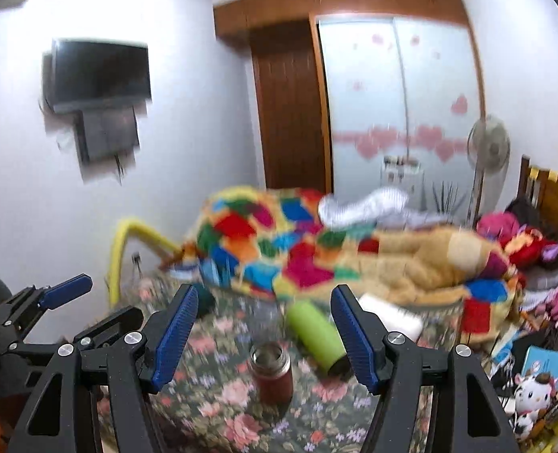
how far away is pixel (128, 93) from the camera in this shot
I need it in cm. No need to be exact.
about 117 cm
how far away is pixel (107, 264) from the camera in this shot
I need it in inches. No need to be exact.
about 49 in
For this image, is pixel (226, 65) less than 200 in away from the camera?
yep
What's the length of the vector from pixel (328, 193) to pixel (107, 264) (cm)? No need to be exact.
about 198 cm
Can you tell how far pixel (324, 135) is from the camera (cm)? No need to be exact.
about 215 cm
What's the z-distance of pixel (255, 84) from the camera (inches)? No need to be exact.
about 108 in
